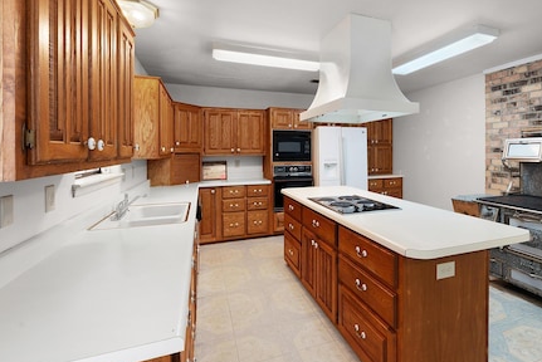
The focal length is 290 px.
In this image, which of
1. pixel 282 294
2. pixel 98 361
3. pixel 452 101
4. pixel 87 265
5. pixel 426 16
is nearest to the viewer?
pixel 98 361

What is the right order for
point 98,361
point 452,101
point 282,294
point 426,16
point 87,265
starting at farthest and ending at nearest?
point 452,101, point 282,294, point 426,16, point 87,265, point 98,361

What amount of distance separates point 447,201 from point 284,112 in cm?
299

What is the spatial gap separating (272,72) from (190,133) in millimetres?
1506

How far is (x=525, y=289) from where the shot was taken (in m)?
2.51

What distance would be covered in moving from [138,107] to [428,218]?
2.74 metres

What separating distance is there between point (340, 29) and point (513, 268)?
2.76m

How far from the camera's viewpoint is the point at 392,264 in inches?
58.2

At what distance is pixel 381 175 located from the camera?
17.6ft

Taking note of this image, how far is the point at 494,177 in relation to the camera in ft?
11.2

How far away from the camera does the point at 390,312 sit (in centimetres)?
153

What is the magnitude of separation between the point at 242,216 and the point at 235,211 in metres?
0.13

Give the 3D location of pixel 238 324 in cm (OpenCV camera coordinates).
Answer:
(-22, 115, 250)

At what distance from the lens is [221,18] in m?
2.34

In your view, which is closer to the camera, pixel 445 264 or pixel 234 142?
pixel 445 264

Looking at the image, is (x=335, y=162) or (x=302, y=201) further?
(x=335, y=162)

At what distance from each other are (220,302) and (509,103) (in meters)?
4.04

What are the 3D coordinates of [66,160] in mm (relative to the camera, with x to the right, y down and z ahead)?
(-626, -76, 1009)

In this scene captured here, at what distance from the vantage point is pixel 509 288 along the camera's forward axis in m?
2.69

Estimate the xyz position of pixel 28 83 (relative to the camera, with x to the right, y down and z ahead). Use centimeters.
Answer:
(-61, -26, 83)

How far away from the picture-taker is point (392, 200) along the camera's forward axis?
259 cm

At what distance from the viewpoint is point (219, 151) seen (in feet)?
15.6

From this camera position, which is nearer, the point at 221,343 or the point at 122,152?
the point at 122,152
